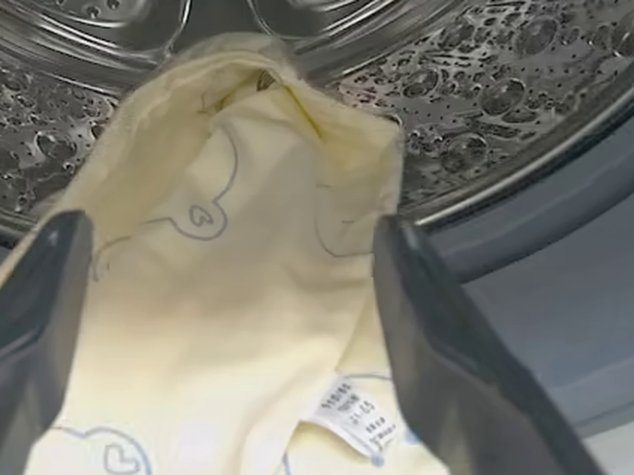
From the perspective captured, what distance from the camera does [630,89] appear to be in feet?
0.806

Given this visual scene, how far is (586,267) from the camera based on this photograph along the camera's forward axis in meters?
0.222

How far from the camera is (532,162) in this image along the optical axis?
261 mm

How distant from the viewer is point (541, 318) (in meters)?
0.222
